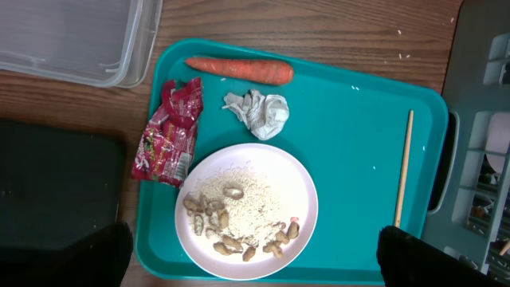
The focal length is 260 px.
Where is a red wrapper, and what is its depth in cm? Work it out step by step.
Position in the image: (165, 154)
Opposite edges: (158, 181), (181, 88)
Apparent size = √((181 - 158)² + (181 - 88)²) = 96 px
Physical size ≈ 11.2 cm
Distance = focal length · physical size / apparent size = 260 · 11.2 / 96 = 30.3 cm
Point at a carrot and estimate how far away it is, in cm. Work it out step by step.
Position in the image: (272, 72)
Opposite edges: (188, 64), (293, 74)
Apparent size = √((293 - 188)² + (74 - 64)²) = 105 px
Physical size ≈ 12.5 cm
Distance = focal length · physical size / apparent size = 260 · 12.5 / 105 = 31.0 cm
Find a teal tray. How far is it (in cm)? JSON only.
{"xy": [343, 135], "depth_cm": 36.4}
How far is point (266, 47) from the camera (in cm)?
33.1
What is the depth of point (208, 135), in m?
0.329
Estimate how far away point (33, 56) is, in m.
0.285
